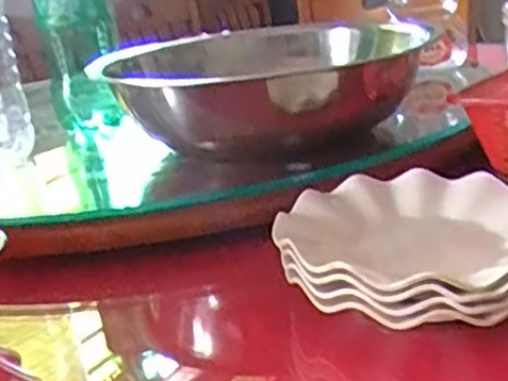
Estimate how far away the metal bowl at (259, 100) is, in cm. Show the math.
Edge pixels: (85, 74), (437, 37)
Physical span ≈ 34.6 cm
Span in pixels = √((437 − 85)² + (74 − 37)²) = 354 px
Focal length ≈ 710 px
Depth = focal length × physical span / span in pixels = 710 × 34.6 / 354 = 69.4 cm
